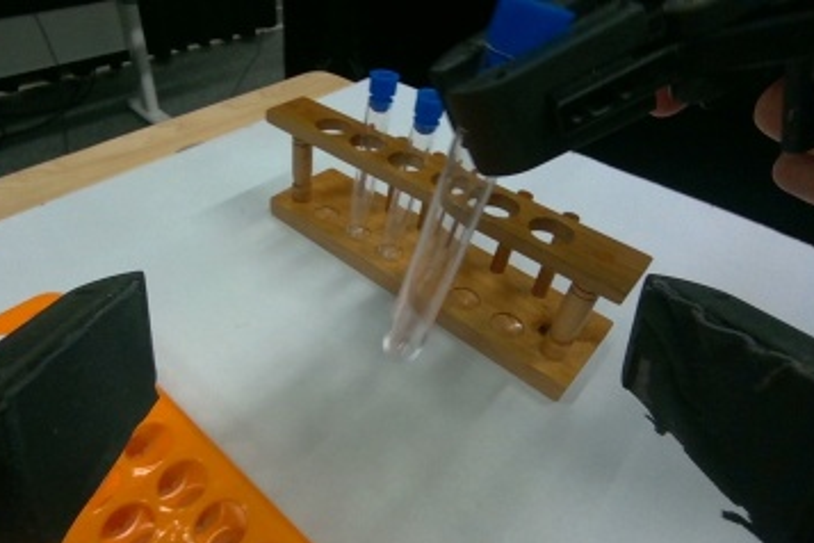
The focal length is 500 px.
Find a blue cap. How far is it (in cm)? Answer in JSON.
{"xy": [527, 21], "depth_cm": 10.4}
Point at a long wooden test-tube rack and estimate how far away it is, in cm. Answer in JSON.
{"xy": [534, 327], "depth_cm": 29.3}
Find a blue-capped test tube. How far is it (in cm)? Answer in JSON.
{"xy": [384, 78], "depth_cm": 27.6}
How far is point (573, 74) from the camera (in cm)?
9.8
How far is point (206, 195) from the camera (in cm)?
40.1
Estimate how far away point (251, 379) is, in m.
0.274
